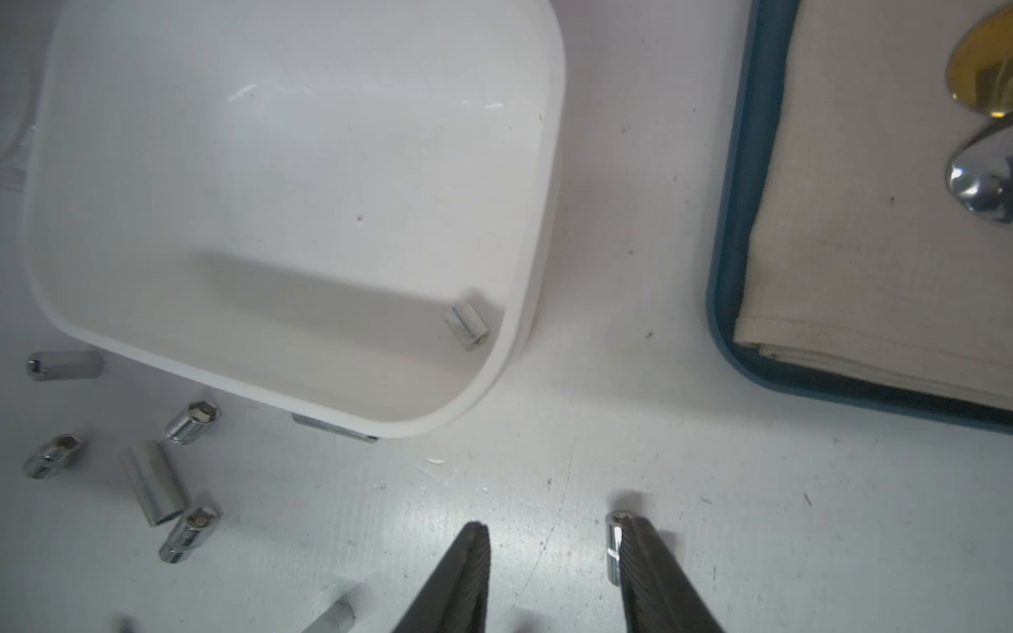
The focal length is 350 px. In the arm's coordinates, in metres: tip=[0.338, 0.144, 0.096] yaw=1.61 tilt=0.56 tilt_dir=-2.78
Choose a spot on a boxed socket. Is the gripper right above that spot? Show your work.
Boxed socket: at (468, 328)
Where the gripper would land: (563, 450)
Error right in the image ≈ -0.046 m
Error up in the image ≈ 0.056 m
Image right, in the arm's axes = (cos(yaw), sin(yaw)) = (cos(1.61), sin(1.61)) = (-0.039, 0.999)
Image up, in the arm's axes = (-sin(yaw), cos(yaw)) = (-0.999, -0.039)
Move = error right × image right + error up × image up = -0.046 × (-0.039, 0.999) + 0.056 × (-0.999, -0.039) = (-0.054, -0.048) m
Target = tip + move = (0.338, 0.144) + (-0.054, -0.048) = (0.284, 0.096) m
Length of the move = √((-0.054)² + (-0.048)²) = 0.072 m
Lined up (within 0.02 m)? 0.072 ≥ 0.02, so no
